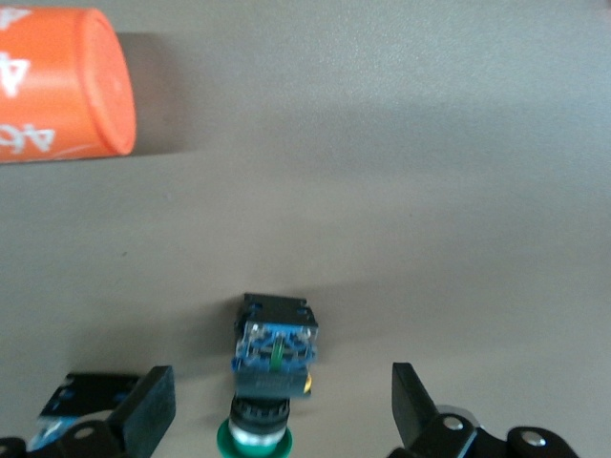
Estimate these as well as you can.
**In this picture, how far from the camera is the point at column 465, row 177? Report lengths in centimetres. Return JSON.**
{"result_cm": 18.7}

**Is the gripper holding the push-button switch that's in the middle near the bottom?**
No, it's between the open fingers.

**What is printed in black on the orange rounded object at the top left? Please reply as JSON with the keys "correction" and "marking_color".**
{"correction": "The markings on the orange object are white, not black.", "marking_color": "white"}

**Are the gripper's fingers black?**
Yes, they're black.

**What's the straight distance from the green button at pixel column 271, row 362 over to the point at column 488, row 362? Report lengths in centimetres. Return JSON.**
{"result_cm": 14.5}

